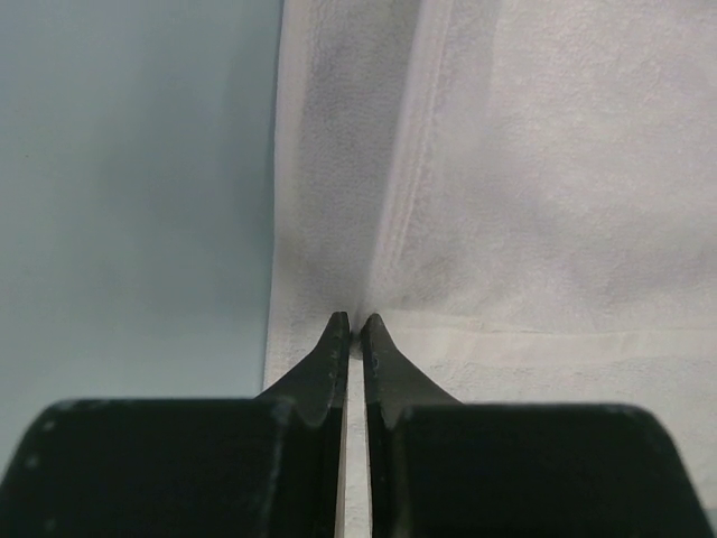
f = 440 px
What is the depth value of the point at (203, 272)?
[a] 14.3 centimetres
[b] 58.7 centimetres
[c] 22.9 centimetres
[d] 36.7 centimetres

[a] 14.3 centimetres

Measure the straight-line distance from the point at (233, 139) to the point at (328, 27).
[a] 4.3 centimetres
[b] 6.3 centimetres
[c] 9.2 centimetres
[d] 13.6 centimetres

[a] 4.3 centimetres

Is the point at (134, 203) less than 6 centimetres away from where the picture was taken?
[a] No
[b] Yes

[a] No

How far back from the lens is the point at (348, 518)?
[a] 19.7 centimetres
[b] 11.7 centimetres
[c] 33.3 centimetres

[a] 19.7 centimetres

